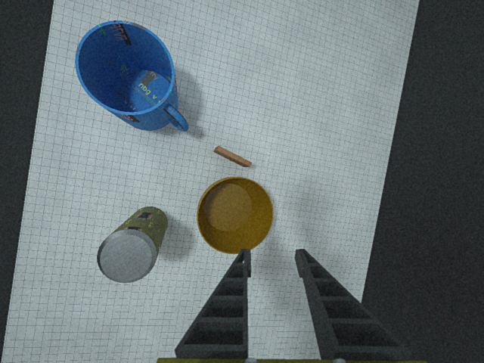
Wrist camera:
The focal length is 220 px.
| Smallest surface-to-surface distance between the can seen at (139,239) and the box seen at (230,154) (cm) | 12.0 |
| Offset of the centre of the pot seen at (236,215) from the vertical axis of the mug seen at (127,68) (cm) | 20.3 |
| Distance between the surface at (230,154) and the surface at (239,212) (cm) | 10.2 |
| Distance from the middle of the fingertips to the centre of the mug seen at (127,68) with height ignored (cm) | 19.4 |
